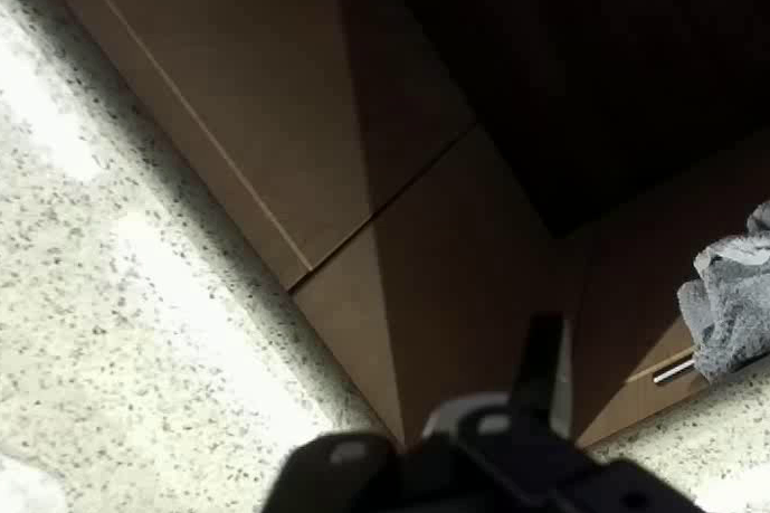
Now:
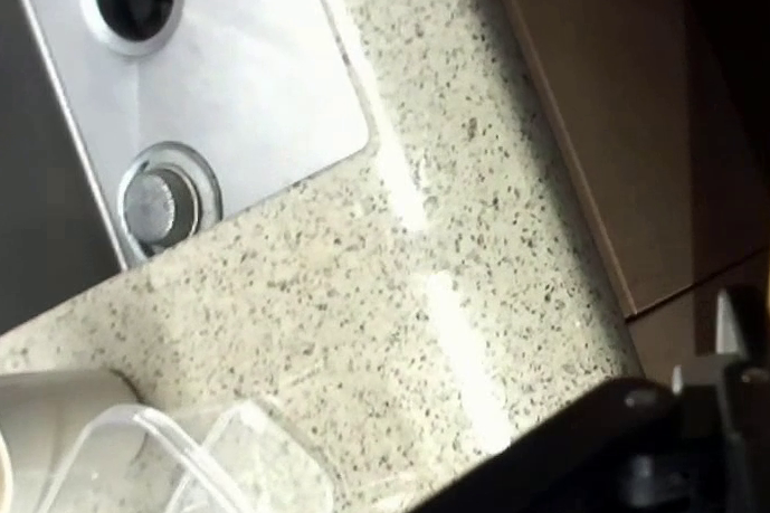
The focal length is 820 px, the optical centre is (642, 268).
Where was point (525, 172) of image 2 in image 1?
[159, 195]
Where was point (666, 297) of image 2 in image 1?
[342, 242]
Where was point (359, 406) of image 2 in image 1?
[62, 415]
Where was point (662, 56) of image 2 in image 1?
out of view
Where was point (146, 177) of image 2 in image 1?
out of view
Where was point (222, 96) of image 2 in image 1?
out of view
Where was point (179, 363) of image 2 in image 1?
out of view
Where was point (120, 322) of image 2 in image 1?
out of view
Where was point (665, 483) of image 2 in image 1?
on the gripper
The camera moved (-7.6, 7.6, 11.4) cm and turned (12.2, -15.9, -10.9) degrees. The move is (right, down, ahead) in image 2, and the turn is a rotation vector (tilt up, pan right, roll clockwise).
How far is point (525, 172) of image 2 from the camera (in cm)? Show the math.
Match in image 1: (159, 195)
Lens distortion: small
Corrected for the turn = (159, 195) rotated by (-12.2, 15.9, 10.9) degrees = (433, 309)
Shift in y = 309 - 172 = 137 px
Pixels from centre = 309 - 268 = 41 px
Depth = (focal length × move down - pixels from centre × move ahead) / shift = (820 × 7.6 - 41 × 11.4) / 137 = (6232 - 467.4) / 137 = 5764.6 / 137 = 42.1 cm
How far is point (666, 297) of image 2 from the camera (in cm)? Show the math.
Match in image 1: (342, 242)
Lens distortion: small
Corrected for the turn = (342, 242) rotated by (-12.2, 15.9, 10.9) degrees = (573, 382)
Shift in x = 573 - 666 = -93 px
Pixels from centre = 573 - 642 = -69 px
Depth = (focal length × move right - pixels from centre × move ahead) / shift = (820 × (-7.6) - (-69) × 11.4) / (-93) = (-6232 - (-786.6)) / (-93) = -5445.4 / (-93) = 58.6 cm
